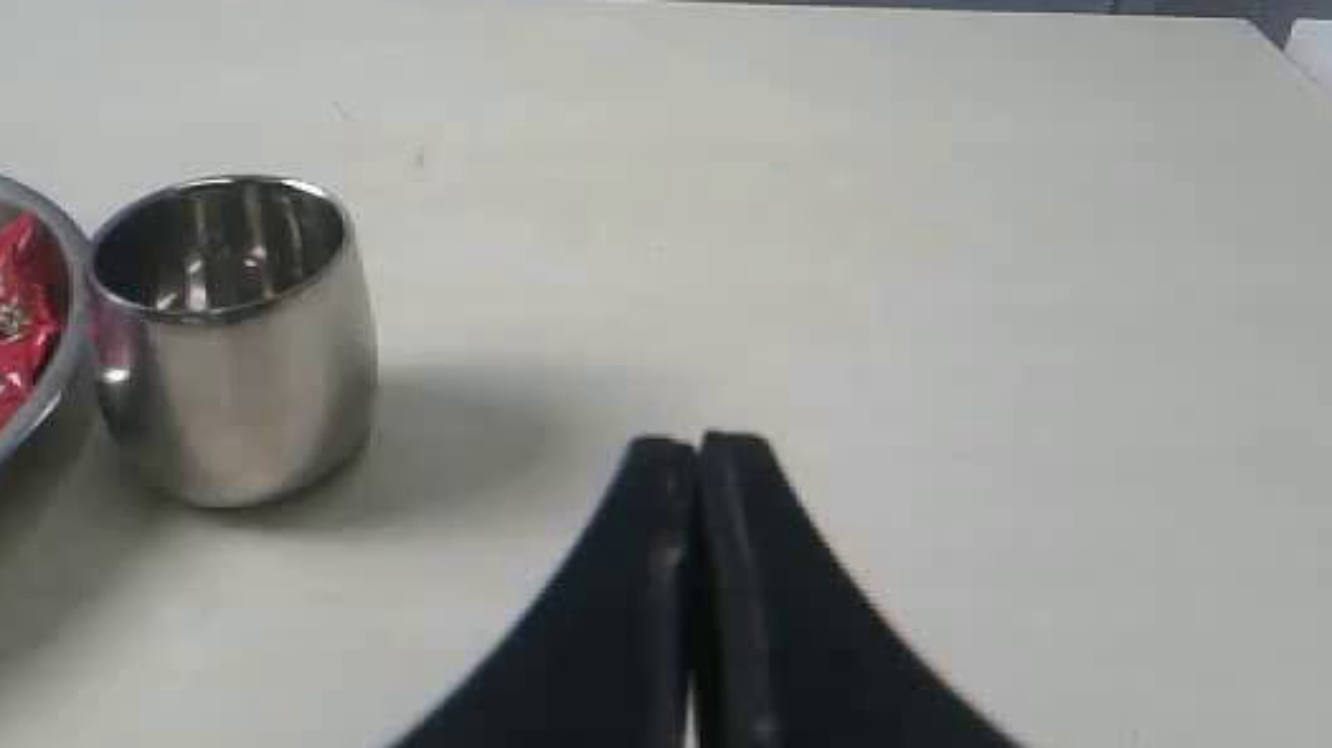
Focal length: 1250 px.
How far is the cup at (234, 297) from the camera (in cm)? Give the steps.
True span ≈ 9.3 cm
Opposite edges: (229, 175), (244, 507)
Span in pixels = √((244 - 229)² + (507 - 175)²) = 332 px
Distance = focal length × true span / span in pixels = 1250 × 9.3 / 332 = 35.0 cm
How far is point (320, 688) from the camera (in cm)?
31.0
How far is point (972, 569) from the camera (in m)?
0.356
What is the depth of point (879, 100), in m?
0.595
